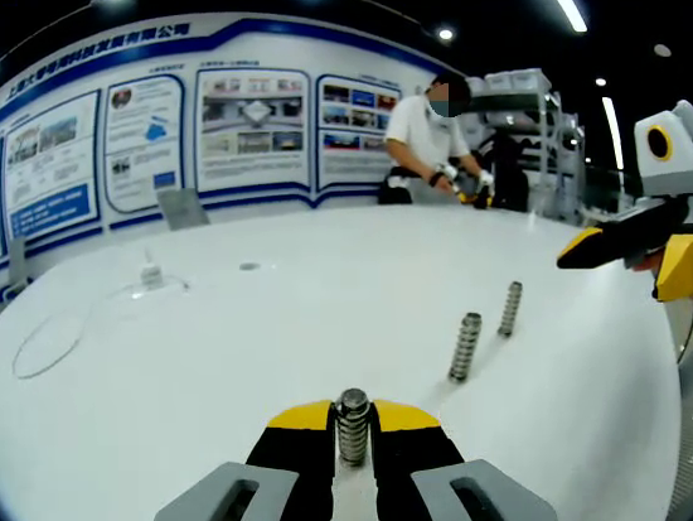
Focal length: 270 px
What distance separates the spot at (538, 159) from the camera? Reply in plain English.
Answer:
Seen from the camera, the spot at (538, 159) lies at a depth of 1.74 metres.
Tell me how far into the scene the spot at (389, 66) sits, measured from the camera. Reply in plain English.
Answer:
Seen from the camera, the spot at (389, 66) lies at a depth of 2.29 metres.
Can you tell if the spot at (246, 415) is closer to the camera than the spot at (353, 149)? True or false?
Answer:
true
Looking at this photo, would you say the spot at (517, 120) is nearer to the camera than the spot at (240, 482)? True or false?
Answer:
false
